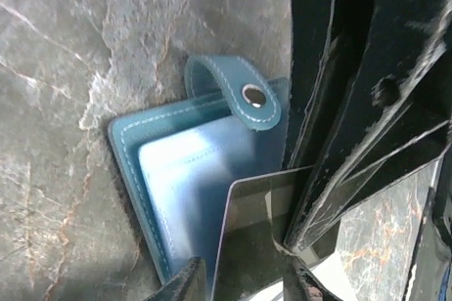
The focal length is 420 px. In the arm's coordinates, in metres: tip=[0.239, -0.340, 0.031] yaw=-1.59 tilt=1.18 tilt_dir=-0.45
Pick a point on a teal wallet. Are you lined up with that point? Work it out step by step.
Teal wallet: at (200, 143)
Spot straight below the gripper: (225, 265)
Offset right in the image: about -0.011 m
Offset up in the image: about 0.045 m
Image right, in the arm's axes = (cos(yaw), sin(yaw)) = (cos(-1.59), sin(-1.59)) = (-0.019, -1.000)
Image up, in the arm's axes = (-sin(yaw), cos(yaw)) = (1.000, -0.019)
Move = offset right * image right + offset up * image up = -0.011 * (-0.019, -1.000) + 0.045 * (1.000, -0.019) = (0.045, 0.010) m
Target = tip + move = (0.239, -0.340) + (0.045, 0.010) = (0.284, -0.330) m
Length of the move = sqrt(0.045^2 + 0.010^2) = 0.046 m
Lined up (within 0.02 m)? 0.046 >= 0.02, so no
